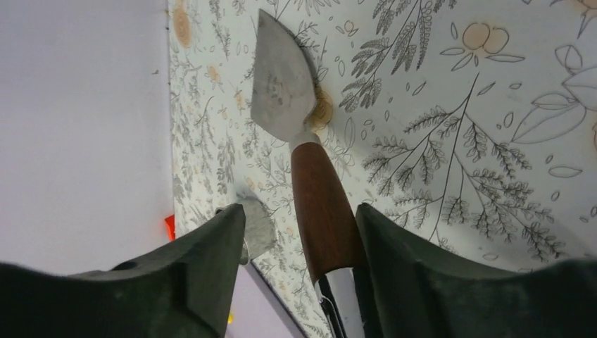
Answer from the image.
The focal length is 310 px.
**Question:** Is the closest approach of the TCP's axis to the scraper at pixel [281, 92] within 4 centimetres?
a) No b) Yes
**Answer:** b) Yes

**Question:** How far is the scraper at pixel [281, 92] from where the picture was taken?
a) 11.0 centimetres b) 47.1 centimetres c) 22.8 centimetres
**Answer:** c) 22.8 centimetres

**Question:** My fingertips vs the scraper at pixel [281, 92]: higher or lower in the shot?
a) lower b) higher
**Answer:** a) lower

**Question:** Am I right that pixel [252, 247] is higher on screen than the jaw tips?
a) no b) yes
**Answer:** a) no

